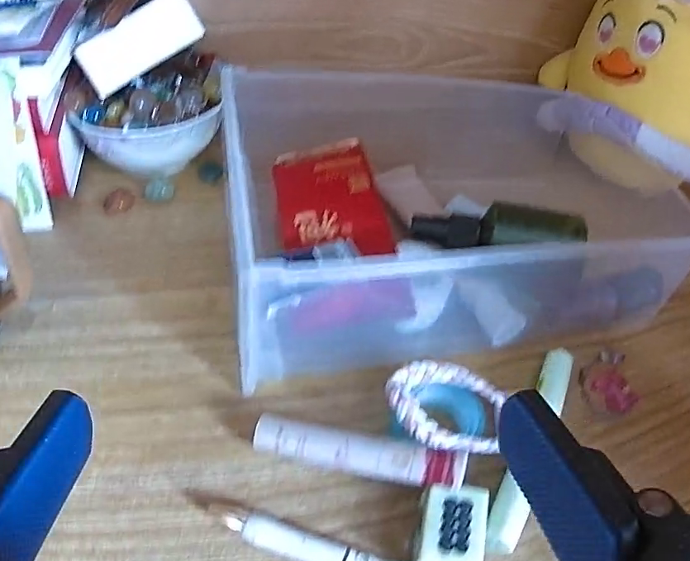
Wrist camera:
- camera distance: the surface at x=659, y=403 less than the surface at x=592, y=48? Reply YES or NO.
= YES
- For the surface at x=277, y=16 and the surface at x=656, y=220, how much farther from the camera is the first? [m] Digits only.
= 0.054
- For this image, determine the depth of the surface at x=234, y=62. [m] Digits only.
= 0.346
- Estimate how far from the lens the surface at x=187, y=456 is. [m] Digits only.
= 0.193
- What depth would a depth sensor at the camera report for the surface at x=35, y=130? [m] Digits only.
= 0.234
